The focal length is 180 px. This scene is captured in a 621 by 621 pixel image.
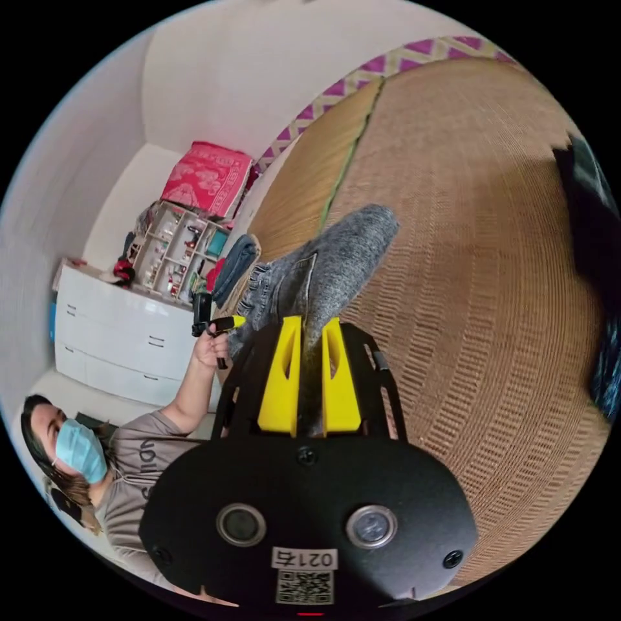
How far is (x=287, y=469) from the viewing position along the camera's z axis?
41 mm

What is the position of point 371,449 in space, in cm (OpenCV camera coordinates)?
(1.8, 4.1, 4.5)

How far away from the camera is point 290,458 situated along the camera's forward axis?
43 mm

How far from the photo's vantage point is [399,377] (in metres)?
0.222

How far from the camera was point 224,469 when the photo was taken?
3.9cm

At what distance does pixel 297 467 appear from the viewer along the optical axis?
1.63 inches

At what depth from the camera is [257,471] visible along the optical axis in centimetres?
4.0

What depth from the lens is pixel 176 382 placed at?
6.493 feet

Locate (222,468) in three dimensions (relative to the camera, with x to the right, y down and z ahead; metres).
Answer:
(-0.027, 0.046, 0.039)

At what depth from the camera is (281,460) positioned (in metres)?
0.043

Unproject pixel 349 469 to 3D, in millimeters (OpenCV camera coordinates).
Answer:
(11, 44, 40)

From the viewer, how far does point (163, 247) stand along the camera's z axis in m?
2.211
